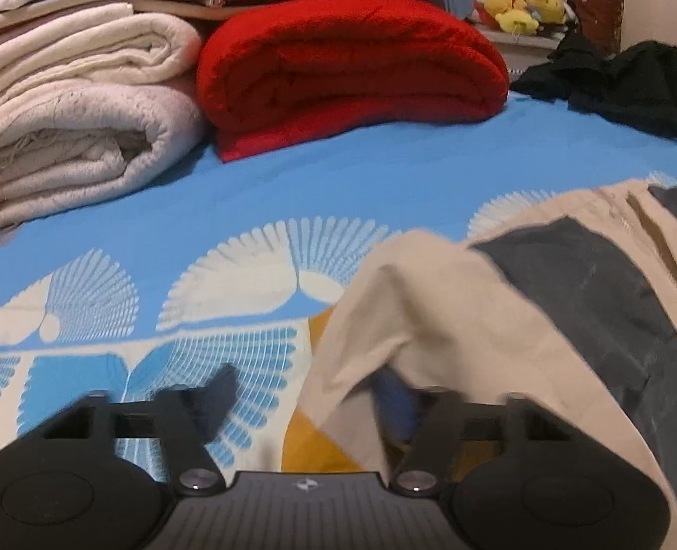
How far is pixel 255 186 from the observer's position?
1.439 ft

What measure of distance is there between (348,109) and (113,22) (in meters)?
0.408

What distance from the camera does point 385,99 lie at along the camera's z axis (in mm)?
513

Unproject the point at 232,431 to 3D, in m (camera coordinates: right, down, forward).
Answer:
(-0.063, 0.094, 0.200)

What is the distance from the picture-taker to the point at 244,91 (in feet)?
1.527

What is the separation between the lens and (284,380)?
8.86 inches

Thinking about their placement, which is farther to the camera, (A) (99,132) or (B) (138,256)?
(A) (99,132)

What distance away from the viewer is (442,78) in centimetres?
48.9

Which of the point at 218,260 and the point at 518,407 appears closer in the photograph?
the point at 518,407

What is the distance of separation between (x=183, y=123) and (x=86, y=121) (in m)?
0.156

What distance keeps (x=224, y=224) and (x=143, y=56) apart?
1.095ft

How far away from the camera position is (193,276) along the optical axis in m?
0.317

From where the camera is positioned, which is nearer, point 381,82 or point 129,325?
point 129,325

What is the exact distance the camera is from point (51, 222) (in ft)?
1.548

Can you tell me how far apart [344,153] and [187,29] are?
0.321 m

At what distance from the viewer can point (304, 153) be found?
495 mm

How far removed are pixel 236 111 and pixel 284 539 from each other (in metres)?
0.542

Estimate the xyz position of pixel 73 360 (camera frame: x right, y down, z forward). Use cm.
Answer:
(-22.6, 7.4, 25.0)

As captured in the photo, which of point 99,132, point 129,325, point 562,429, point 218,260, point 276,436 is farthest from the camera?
point 99,132

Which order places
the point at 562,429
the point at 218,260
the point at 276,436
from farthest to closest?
the point at 218,260, the point at 276,436, the point at 562,429

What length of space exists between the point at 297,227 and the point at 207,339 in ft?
0.486

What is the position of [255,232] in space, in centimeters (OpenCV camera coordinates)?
(-8.3, -4.3, 36.0)

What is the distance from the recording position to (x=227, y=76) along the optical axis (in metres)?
0.440
